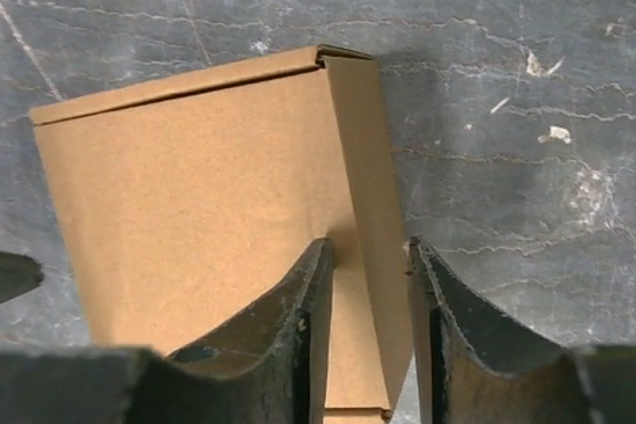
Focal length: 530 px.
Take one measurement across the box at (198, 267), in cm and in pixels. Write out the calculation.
Actual size ≈ 11.3 cm
Opposite edges: (80, 292), (403, 224)
Size in the image = sqrt((403 - 80)^2 + (292 - 224)^2) = 330 px
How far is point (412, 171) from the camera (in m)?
0.202
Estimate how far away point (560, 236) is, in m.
0.193
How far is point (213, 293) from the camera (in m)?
0.163
